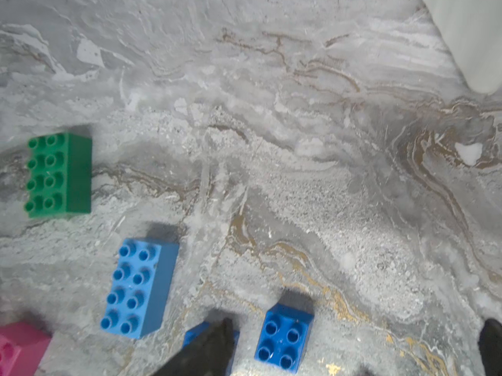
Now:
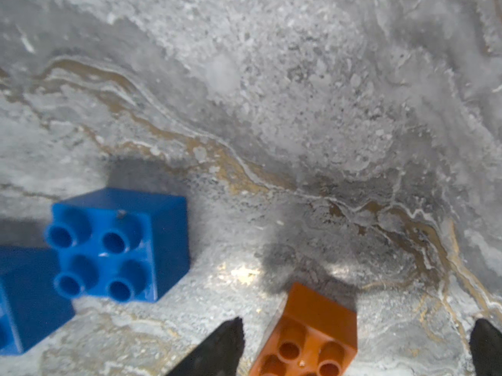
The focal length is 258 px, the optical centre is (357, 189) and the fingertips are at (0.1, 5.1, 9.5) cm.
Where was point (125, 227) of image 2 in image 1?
[297, 329]
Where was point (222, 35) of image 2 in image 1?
[351, 244]
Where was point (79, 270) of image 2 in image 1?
[269, 347]
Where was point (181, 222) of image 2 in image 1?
[310, 329]
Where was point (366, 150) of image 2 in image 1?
[409, 308]
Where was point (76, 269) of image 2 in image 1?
[268, 346]
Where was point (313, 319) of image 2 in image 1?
out of view
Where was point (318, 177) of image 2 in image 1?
[383, 317]
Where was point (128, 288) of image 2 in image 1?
[290, 362]
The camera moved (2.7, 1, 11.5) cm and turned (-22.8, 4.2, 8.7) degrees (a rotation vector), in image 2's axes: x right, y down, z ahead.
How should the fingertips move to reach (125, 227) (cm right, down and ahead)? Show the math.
In image 1: (297, 329)
Lens distortion: small
With the camera's turn undone = (297, 329) rotated by (22.8, -4.2, -8.7) degrees = (298, 224)
Shift in x = 298 - 125 = 173 px
Pixels from centre = 298 - 357 = -59 px
Depth = (focal length · move right - pixels from centre · move ahead) / shift = (258 · 2.7 - (-59) · 11.5) / 173 = (696.6 - (-678.5)) / 173 = 1375.1 / 173 = 7.9 cm
Right of the camera = (x - centre x) · depth / focal length = (125 - 357) · 7.9 / 258 = -7.1 cm
Down from the camera = (y - centre y) · depth / focal length = (227 - 189) · 7.9 / 258 = 1.2 cm
Offset = (right, down, depth) - fingertips = (-7.1, 1.2, 7.9) - (0.1, 5.1, 9.5) = (-7.2, -3.9, -1.6) cm
If I closed now, would that point be between the fingertips? no
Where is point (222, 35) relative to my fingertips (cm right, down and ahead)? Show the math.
In image 1: (351, 244)
Lens distortion: small
With the camera's turn undone = (351, 244) rotated by (22.8, -4.2, -8.7) degrees = (332, 142)
Shift in x = 332 - 222 = 110 px
Pixels from centre = 332 - 357 = -25 px
Depth = (focal length · move right - pixels from centre · move ahead) / shift = (258 · 2.7 - (-25) · 11.5) / 110 = (696.6 - (-287.5)) / 110 = 984.1 / 110 = 8.9 cm
Right of the camera ≈ -4.7 cm
Down from the camera ≈ -5.0 cm
Offset = (right, down, depth) - fingertips = (-4.7, -5.0, 8.9) - (0.1, 5.1, 9.5) = (-4.8, -10.1, -0.6) cm
If I closed now, would that point be between the fingertips? no
